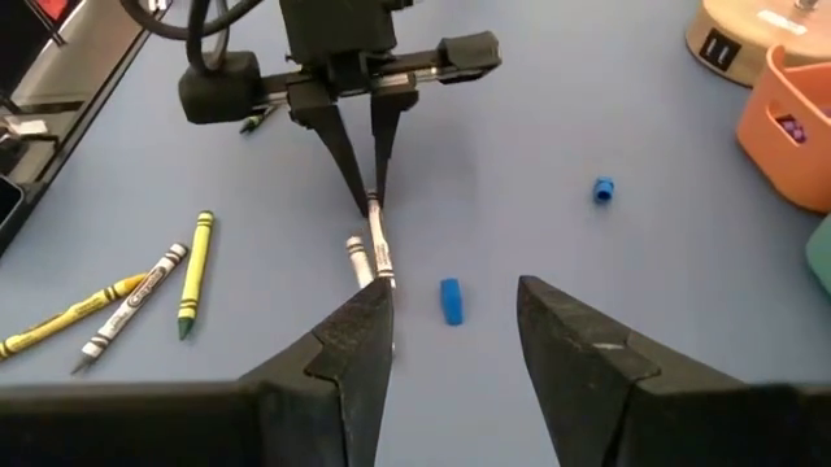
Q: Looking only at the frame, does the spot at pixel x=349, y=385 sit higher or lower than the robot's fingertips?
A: Lower
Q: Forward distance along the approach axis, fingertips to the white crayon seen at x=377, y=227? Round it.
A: 6 in
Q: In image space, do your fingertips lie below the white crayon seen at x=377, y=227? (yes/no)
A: Yes
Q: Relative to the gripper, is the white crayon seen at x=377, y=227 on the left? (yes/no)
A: Yes
